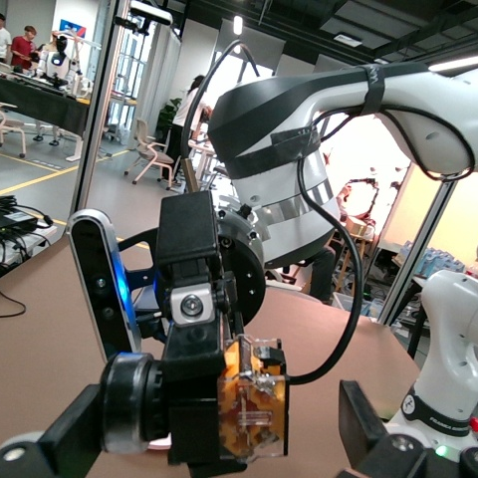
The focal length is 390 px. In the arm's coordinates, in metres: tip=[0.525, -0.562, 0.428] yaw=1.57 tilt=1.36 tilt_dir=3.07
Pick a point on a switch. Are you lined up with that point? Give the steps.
Switch: at (255, 399)
Where the gripper would land if it went straight down: (226, 389)
Error right in the picture ≈ 0.008 m
Error up in the picture ≈ -0.019 m
Picture right, in the arm's axes = (cos(yaw), sin(yaw)) = (cos(1.57), sin(1.57)) = (0.001, 1.000)
Picture up, in the arm's axes = (-sin(yaw), cos(yaw)) = (-1.000, 0.001)
Move = error right × picture right + error up × picture up = 0.008 × (0.001, 1.000) + (-0.019) × (-1.000, 0.001) = (0.019, 0.008) m
New position = tip + move = (0.525, -0.562) + (0.019, 0.008) = (0.544, -0.554) m
Length of the move = √(0.019² + 0.008²) = 0.021 m
Lined up (within 0.02 m)? 0.021 ≥ 0.02, so no
